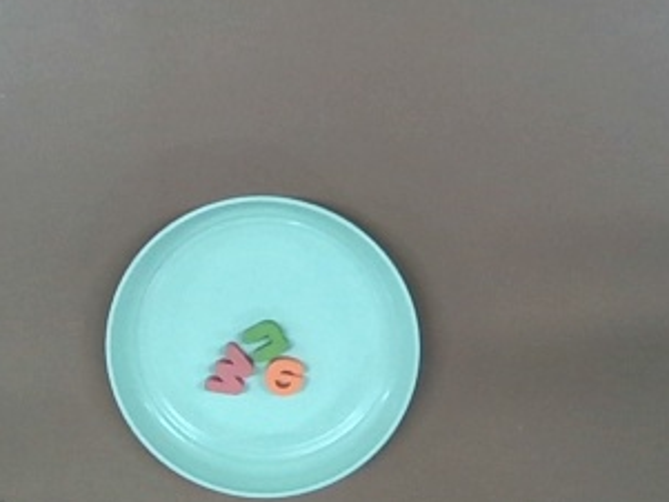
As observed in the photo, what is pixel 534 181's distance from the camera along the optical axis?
1.802ft

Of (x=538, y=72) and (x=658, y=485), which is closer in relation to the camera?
(x=538, y=72)

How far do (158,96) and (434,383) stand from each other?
25.9 cm

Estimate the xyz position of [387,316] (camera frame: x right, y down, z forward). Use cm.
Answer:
(3.4, 4.2, 55.5)

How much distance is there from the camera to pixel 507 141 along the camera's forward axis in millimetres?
544

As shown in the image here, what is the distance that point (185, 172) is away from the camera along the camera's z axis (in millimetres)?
547

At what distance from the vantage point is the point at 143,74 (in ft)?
1.754

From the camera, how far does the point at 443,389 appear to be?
57.7cm

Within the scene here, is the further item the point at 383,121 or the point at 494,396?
the point at 494,396

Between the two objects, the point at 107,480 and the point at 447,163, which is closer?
the point at 447,163

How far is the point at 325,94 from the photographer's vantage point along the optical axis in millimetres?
538

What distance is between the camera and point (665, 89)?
0.538 meters

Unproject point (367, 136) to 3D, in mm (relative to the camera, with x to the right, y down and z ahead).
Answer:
(21, -73, 543)

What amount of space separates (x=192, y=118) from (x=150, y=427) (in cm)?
20.3

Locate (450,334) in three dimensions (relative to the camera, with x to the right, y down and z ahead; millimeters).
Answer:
(76, 54, 569)

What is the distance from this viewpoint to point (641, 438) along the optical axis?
1.915 ft

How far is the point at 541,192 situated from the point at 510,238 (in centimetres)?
3.6

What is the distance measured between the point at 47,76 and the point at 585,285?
0.369 meters

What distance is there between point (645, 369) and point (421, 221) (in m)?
0.181

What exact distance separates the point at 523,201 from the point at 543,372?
0.116 meters

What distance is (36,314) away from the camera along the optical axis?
0.566 metres
